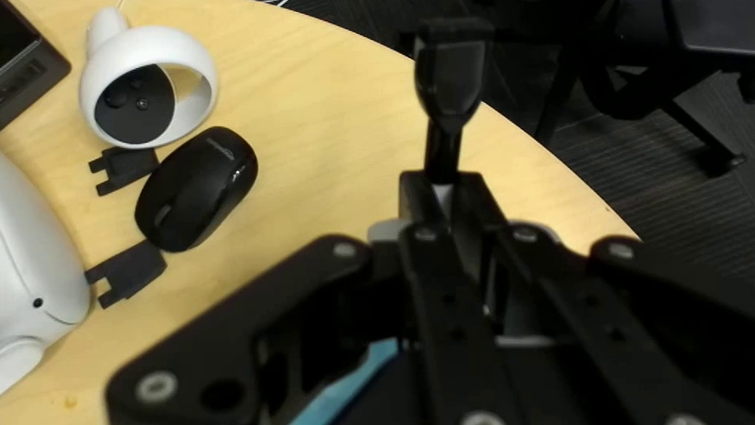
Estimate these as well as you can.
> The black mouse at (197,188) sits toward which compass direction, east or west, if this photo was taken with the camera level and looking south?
East.
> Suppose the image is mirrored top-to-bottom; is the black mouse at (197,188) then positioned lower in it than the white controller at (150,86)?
No.
